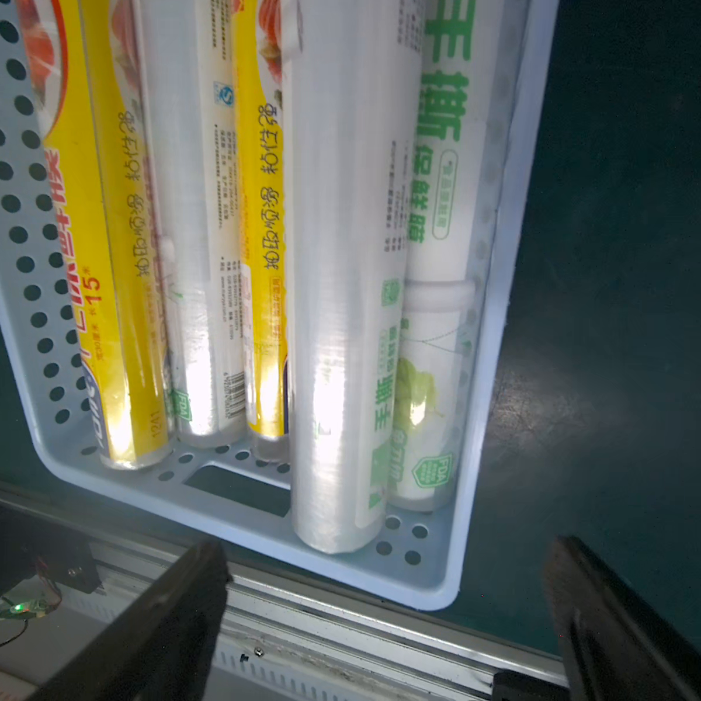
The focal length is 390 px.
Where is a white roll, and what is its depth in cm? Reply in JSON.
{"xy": [349, 45], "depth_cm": 11.6}
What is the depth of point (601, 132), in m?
0.175
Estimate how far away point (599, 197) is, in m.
0.183
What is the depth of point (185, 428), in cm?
23.6
